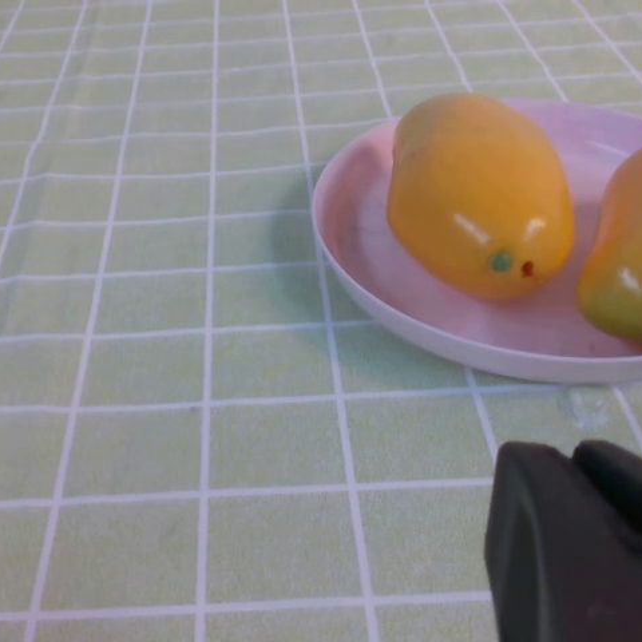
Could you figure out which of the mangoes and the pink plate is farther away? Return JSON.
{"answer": "pink plate"}
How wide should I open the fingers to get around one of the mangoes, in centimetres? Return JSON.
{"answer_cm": 6.5}
